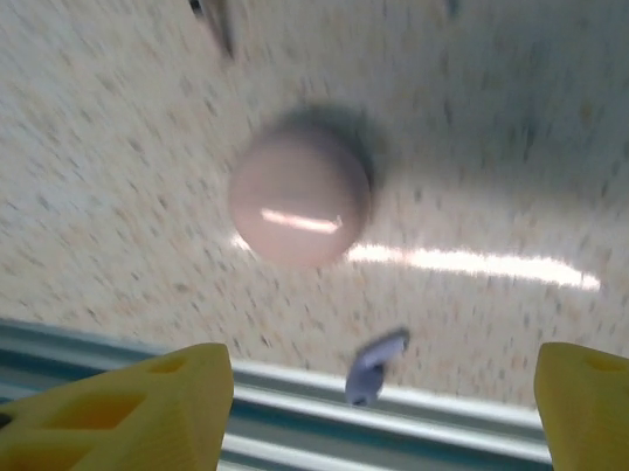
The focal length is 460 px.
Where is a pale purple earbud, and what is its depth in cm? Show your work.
Location: (374, 368)
Endpoints: (350, 403), (393, 330)
Size in the image = √((393 − 350)² + (403 − 330)²) = 85 px
Actual size ≈ 3.1 cm
Distance = focal length × actual size / size in the image = 460 × 3.1 / 85 = 16.8 cm
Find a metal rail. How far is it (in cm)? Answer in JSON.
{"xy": [352, 438], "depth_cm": 19.1}
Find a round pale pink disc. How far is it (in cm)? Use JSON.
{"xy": [301, 195], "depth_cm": 14.5}
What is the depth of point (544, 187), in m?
0.145
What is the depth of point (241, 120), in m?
0.164
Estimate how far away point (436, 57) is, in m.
0.142
